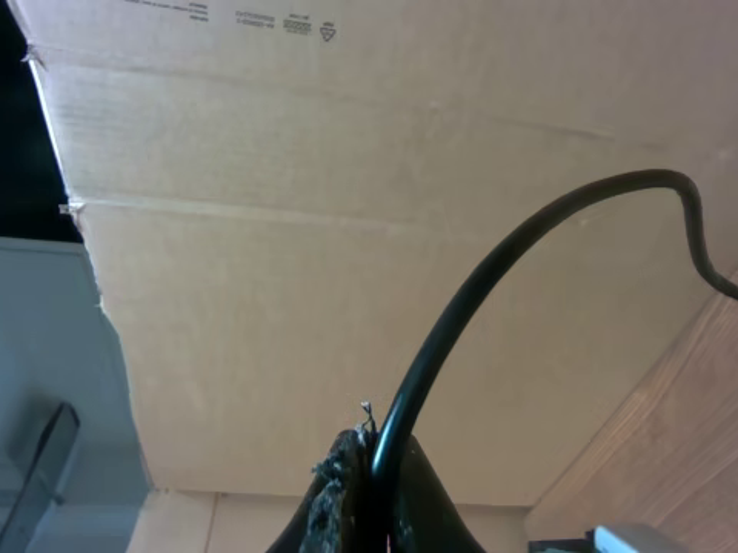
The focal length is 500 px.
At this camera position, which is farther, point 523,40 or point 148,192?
point 148,192

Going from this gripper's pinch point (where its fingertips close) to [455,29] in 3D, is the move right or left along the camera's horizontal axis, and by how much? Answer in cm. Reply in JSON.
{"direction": "right", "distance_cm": 6.8}

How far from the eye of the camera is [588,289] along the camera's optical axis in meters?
0.61

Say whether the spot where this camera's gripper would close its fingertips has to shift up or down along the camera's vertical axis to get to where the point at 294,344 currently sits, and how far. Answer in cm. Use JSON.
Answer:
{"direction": "down", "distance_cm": 5.6}

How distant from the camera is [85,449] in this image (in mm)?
4120

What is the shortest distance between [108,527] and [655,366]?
4.25 meters

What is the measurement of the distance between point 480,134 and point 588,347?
1.239ft

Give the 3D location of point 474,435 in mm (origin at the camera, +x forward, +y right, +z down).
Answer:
(834, 178, 268)

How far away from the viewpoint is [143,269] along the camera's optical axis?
57.1cm

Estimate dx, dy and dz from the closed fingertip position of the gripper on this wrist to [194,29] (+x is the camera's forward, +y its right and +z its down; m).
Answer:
(0.304, -0.142, -0.231)

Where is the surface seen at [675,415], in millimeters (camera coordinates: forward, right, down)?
(667, 424, 192)

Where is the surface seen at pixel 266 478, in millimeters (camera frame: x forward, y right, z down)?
(927, -187, 373)

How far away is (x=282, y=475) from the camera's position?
919 mm

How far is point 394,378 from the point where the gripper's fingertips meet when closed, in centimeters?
63.7

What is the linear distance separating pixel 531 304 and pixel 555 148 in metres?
0.22

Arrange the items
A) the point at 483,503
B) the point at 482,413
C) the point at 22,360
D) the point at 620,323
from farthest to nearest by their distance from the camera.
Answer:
the point at 22,360, the point at 483,503, the point at 482,413, the point at 620,323

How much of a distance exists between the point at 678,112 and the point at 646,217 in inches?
4.76

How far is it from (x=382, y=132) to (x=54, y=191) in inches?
108.36

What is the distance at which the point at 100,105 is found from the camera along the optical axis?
439 millimetres

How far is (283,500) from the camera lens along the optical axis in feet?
3.51

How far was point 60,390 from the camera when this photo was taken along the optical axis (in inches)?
146.87

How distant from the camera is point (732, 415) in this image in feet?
1.89

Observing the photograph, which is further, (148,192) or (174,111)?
(148,192)

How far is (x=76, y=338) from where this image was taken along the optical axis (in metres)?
3.38

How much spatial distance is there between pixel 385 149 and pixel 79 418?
4.33m

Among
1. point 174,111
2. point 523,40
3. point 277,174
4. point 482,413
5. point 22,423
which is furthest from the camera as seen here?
point 22,423

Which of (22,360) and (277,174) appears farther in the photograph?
(22,360)
